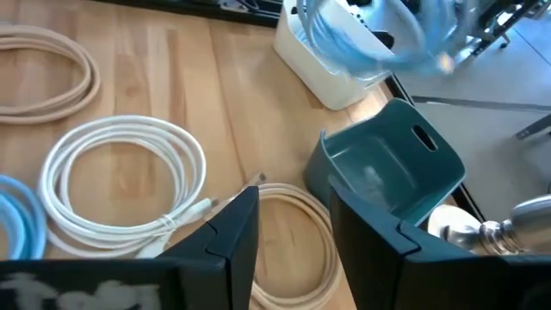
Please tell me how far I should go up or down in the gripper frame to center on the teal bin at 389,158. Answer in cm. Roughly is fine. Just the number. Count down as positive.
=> 11
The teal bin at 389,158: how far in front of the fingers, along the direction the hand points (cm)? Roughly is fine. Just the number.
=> 33
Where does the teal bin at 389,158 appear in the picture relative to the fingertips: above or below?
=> above
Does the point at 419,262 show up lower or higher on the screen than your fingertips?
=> lower
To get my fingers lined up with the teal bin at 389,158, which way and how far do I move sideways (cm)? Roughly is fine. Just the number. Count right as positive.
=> 17
